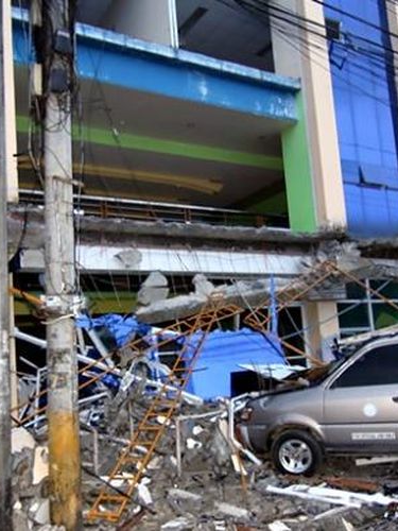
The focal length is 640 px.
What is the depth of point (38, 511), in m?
6.32
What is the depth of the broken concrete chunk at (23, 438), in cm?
750.4
